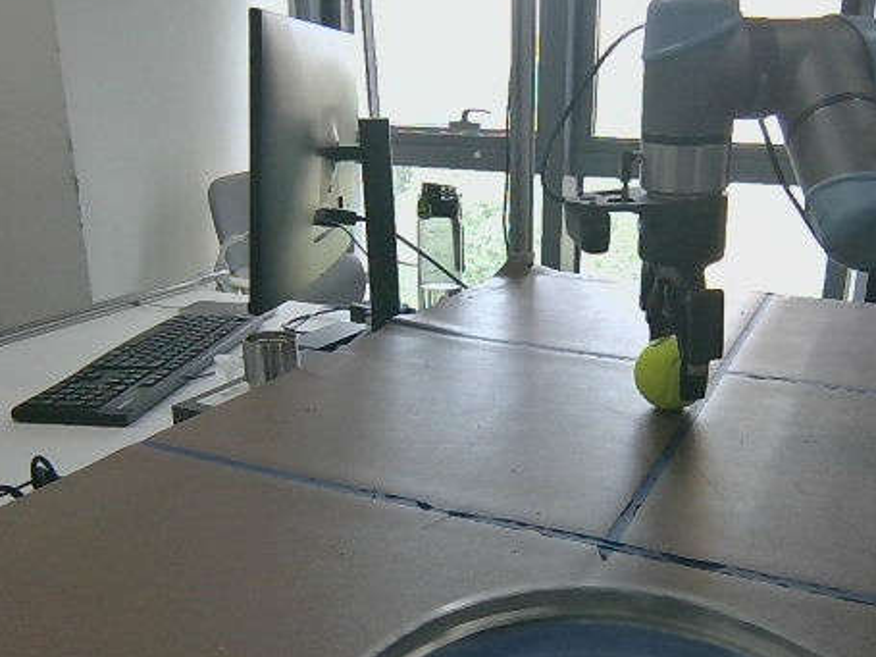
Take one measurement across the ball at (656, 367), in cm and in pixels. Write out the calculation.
Actual size ≈ 6.3 cm
Edge pixels: (652, 341), (664, 409)
Size in the image = sqrt((664 - 652)^2 + (409 - 341)^2) = 69 px
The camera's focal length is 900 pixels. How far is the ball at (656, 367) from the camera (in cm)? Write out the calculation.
Distance from the camera = focal length * actual size / size in the image = 900 * 6.3 / 69 = 82.2 cm
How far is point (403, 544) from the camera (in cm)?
58.3
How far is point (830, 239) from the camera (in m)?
0.648
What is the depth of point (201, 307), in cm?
151.2
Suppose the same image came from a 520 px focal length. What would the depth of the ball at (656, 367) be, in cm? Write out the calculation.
Distance from the camera = focal length * actual size / size in the image = 520 * 6.3 / 69 = 47.5 cm
